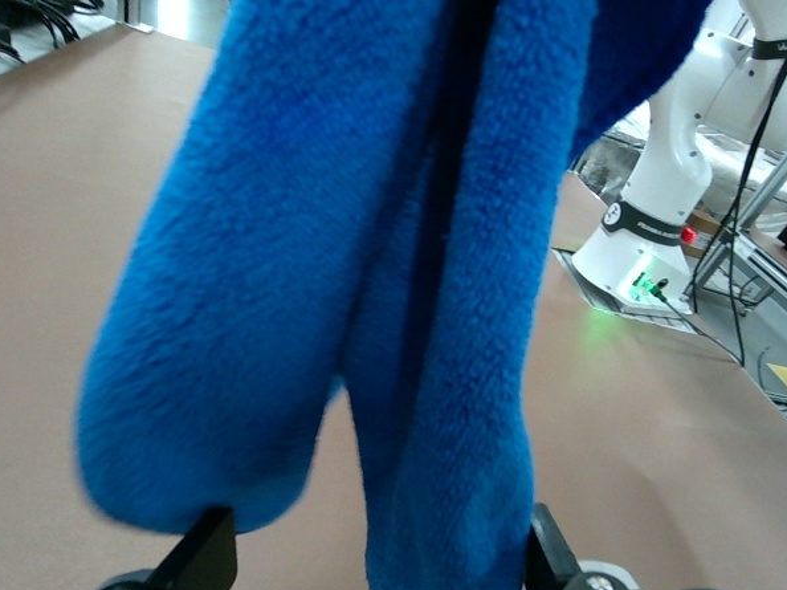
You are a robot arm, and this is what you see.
Input: To point directly at the towel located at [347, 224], which way does the arm need to shift in the wrist camera view, upward or downward?
Output: Up
Input: Determine the left-right offset of the towel from the fingertips.
Output: Left by 4 mm
